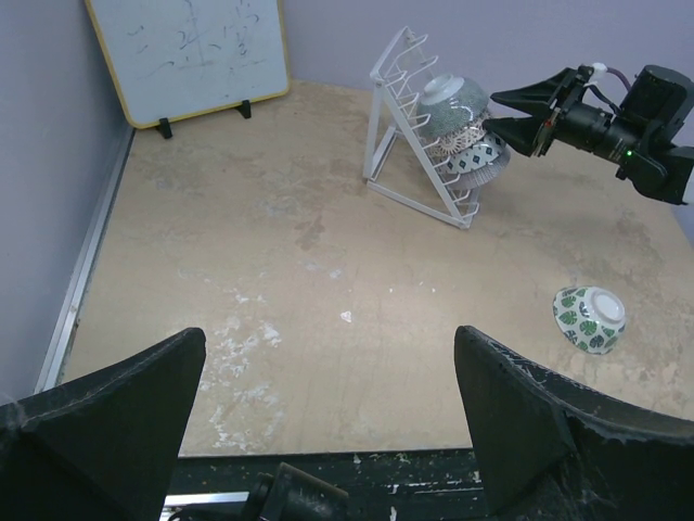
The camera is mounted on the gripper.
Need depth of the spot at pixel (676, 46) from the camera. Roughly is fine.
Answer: 85 cm.
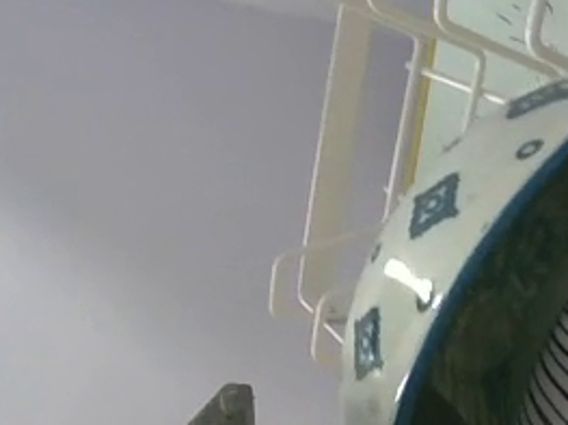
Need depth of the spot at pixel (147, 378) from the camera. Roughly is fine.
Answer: 76 cm.
